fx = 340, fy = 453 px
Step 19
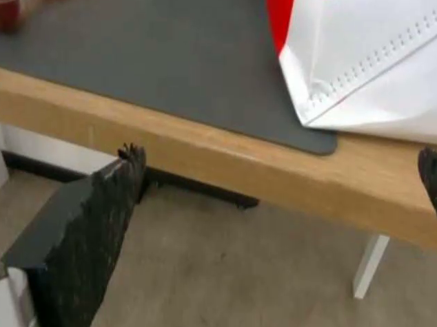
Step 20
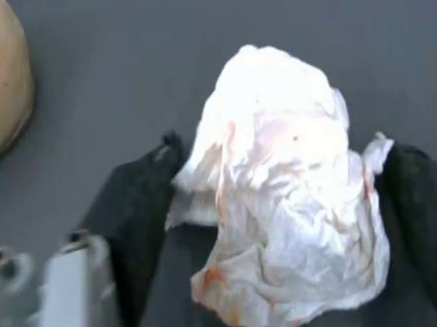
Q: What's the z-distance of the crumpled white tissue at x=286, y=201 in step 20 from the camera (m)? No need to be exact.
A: 0.09 m, roughly.
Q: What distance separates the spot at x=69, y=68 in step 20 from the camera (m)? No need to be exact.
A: That's 0.15 m.
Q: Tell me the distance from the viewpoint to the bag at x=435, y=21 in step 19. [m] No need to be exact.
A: It's about 0.18 m away.
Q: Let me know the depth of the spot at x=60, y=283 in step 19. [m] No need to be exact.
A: It's about 0.08 m away.
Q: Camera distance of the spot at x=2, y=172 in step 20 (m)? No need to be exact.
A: Close to 0.12 m.
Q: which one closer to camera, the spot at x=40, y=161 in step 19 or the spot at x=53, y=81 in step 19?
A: The spot at x=53, y=81 in step 19 is closest.
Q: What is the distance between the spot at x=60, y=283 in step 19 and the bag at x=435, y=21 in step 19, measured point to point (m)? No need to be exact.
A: Straight line: 0.20 m.
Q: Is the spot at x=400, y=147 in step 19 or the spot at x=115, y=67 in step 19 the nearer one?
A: Looks like the spot at x=400, y=147 in step 19.
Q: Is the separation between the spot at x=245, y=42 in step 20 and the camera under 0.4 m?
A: yes
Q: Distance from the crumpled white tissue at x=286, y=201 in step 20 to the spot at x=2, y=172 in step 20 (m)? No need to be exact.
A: They're about 0.10 m apart.
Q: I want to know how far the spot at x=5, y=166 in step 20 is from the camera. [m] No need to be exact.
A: Its depth is about 0.12 m.
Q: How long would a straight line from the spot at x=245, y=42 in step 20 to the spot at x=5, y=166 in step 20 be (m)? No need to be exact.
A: About 0.10 m, straight-line.
